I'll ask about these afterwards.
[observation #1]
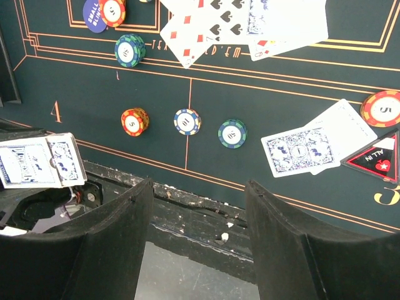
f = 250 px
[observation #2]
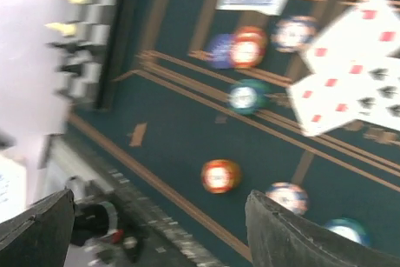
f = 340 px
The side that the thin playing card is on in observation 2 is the right.
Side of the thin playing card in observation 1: right.
